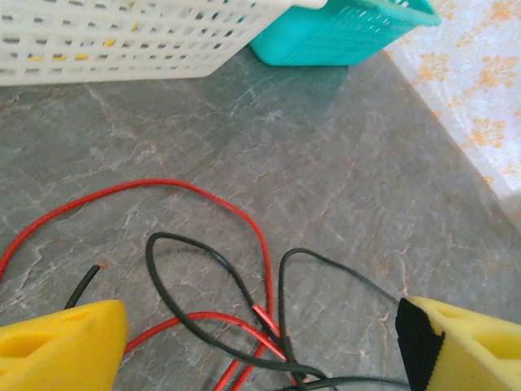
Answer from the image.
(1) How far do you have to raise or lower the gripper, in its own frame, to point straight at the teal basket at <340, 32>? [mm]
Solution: You'd move 80 mm up.
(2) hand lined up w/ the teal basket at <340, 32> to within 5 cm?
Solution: no
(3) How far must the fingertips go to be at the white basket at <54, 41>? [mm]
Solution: Around 151 mm to the white basket at <54, 41>.
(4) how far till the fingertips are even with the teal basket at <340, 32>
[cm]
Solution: Around 27.0 cm to go.
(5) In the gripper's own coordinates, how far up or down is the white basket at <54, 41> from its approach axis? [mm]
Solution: Move the gripper 73 mm up.
